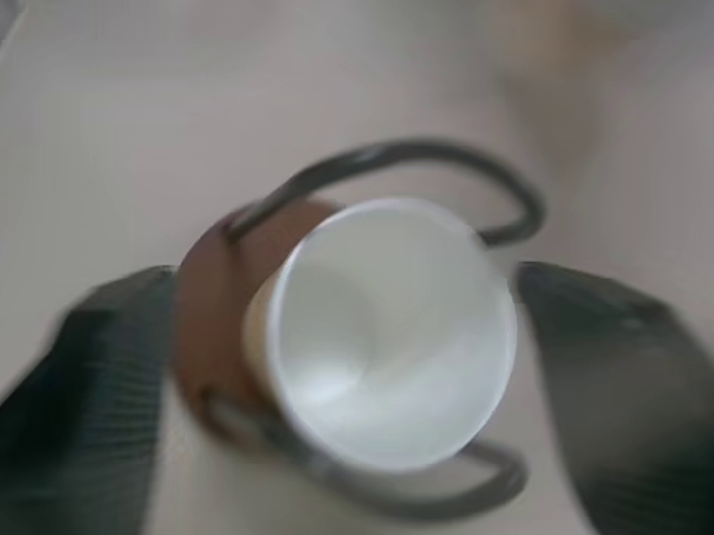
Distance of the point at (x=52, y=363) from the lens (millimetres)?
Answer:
66 mm
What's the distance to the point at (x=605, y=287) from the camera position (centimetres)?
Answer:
9 cm
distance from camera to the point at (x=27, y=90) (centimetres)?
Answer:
24 cm
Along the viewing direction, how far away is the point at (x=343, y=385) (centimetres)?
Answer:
25 cm
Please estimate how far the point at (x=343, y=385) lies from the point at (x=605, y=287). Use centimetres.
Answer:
17 cm
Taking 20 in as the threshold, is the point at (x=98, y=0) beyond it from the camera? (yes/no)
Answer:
no
